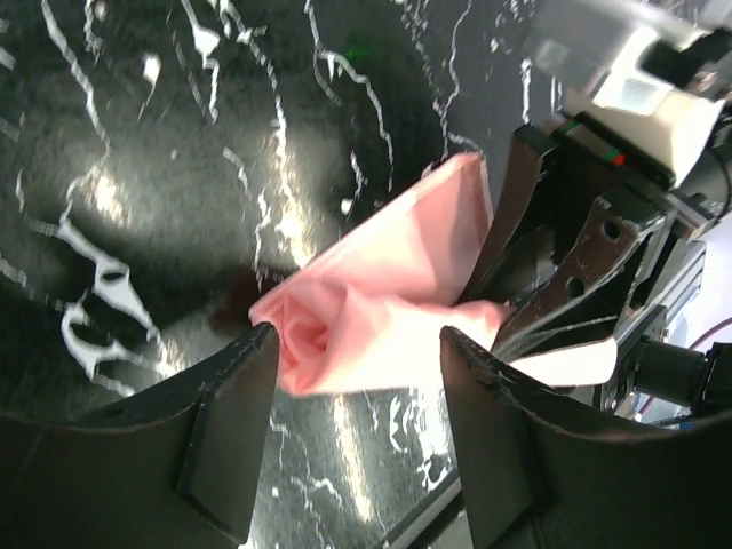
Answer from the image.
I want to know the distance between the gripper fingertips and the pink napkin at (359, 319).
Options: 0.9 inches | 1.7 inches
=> 0.9 inches
